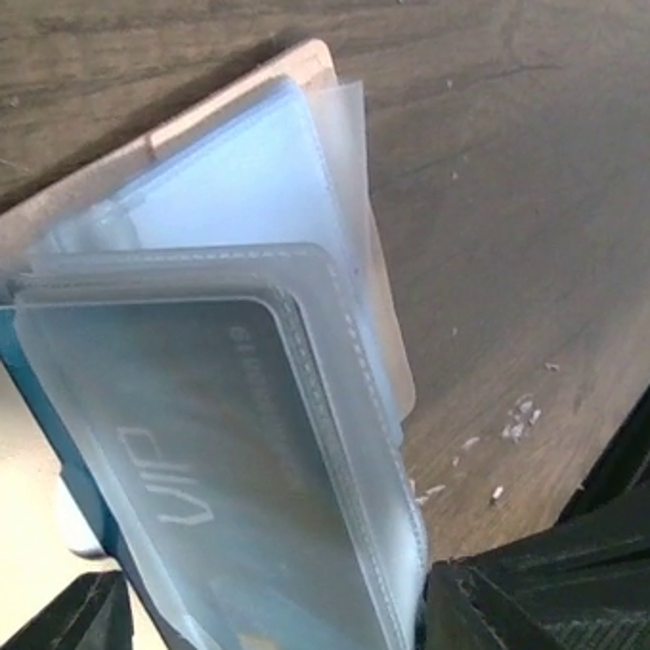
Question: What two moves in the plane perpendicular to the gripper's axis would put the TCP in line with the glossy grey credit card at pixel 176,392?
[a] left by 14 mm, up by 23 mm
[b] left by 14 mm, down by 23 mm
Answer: [a] left by 14 mm, up by 23 mm

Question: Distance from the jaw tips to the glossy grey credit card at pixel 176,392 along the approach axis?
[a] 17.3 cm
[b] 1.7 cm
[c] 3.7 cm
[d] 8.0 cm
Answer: [b] 1.7 cm

